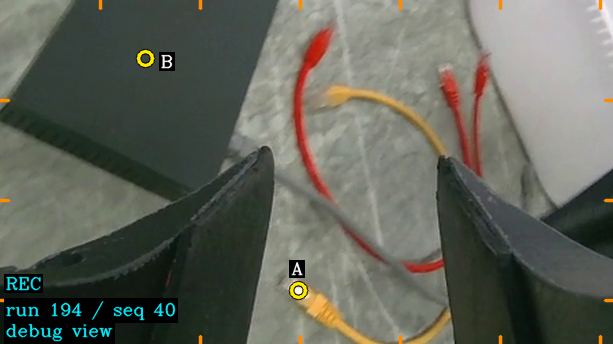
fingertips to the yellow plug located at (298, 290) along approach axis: 1.3 inches.
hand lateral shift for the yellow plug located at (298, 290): Left: 1.6 inches.
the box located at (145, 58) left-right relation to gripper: Left.
